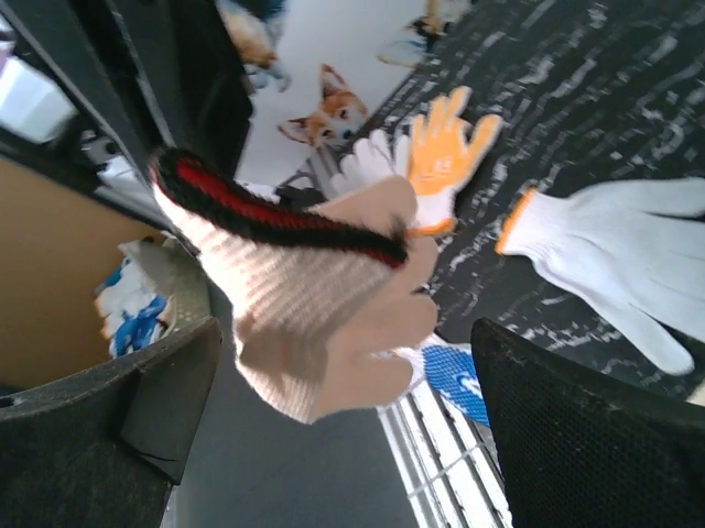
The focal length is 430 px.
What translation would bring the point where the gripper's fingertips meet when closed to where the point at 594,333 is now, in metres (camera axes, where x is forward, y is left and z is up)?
(0.211, -0.205, -0.035)

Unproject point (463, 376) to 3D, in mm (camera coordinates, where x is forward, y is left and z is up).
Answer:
(394, -100, -99)

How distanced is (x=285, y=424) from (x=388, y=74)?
0.616m

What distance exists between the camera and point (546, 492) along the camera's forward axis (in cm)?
9.3

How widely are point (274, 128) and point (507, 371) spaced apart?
748mm

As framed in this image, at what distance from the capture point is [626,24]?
1.518 feet

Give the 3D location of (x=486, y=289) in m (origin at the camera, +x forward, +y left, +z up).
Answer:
(0.451, -0.139, -0.022)

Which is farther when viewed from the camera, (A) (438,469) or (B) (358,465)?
(B) (358,465)

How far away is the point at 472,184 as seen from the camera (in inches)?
20.63

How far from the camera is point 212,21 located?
168 millimetres

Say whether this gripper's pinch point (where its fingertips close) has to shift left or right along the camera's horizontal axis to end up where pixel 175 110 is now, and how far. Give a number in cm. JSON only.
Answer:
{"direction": "left", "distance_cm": 5.4}

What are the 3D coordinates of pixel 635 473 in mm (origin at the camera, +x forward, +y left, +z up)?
(64, -42, -31)

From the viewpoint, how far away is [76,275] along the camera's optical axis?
0.988 m

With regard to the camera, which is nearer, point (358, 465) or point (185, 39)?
point (185, 39)

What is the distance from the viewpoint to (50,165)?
45.1 centimetres

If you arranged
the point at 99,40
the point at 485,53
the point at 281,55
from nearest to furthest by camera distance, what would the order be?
the point at 99,40 < the point at 485,53 < the point at 281,55

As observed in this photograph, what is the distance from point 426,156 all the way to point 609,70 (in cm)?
22.7

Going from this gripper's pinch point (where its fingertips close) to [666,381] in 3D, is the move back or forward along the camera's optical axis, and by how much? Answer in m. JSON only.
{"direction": "forward", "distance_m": 0.164}

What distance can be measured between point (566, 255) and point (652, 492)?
36.9 cm

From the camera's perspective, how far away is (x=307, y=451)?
52.7 centimetres

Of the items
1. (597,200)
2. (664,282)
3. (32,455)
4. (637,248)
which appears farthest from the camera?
(597,200)

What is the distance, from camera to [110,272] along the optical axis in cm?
100.5

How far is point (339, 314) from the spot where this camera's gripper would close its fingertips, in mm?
15

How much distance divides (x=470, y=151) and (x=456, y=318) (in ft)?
0.697

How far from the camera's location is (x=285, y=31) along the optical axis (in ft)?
2.247

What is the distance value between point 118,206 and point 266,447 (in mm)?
458

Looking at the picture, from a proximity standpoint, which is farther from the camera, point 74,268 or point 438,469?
point 74,268
